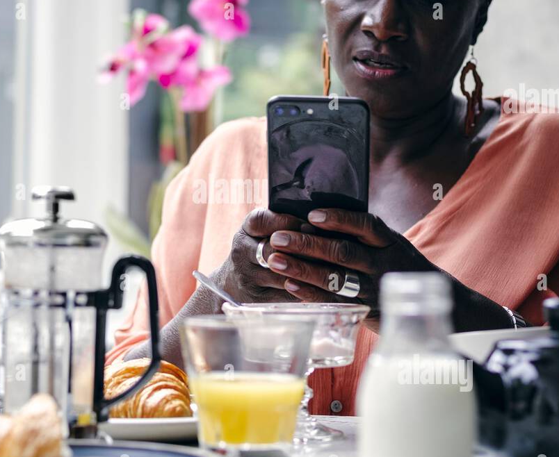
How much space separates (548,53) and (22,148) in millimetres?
1394

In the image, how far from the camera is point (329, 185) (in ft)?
4.20

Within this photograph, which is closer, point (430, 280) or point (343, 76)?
point (430, 280)

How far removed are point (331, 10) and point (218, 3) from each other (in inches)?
24.4

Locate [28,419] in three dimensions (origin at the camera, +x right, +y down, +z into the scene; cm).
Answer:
(-18, 13, 75)

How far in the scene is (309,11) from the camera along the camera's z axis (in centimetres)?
313

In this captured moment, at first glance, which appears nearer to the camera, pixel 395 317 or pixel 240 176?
pixel 395 317

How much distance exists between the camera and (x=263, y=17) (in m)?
3.11

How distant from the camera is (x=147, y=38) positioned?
2.27m

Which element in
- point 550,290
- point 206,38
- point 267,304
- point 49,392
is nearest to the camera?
point 49,392

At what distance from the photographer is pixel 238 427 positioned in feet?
2.82

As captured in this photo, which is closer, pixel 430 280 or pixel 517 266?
pixel 430 280

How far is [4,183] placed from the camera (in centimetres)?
279

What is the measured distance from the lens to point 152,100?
10.1 ft

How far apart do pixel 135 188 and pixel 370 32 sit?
1.45 meters

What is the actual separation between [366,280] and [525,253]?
431 mm

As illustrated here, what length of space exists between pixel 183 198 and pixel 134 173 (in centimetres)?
113

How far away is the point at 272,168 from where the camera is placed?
1.27 metres

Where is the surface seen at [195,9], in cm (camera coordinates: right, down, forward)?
(-18, -46, 227)

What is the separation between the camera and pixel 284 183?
129 cm

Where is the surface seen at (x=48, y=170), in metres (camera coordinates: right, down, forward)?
(-0.61, -0.15, 2.79)

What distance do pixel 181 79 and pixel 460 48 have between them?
0.75m

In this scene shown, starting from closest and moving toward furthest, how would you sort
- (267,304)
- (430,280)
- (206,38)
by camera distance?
(430,280) → (267,304) → (206,38)
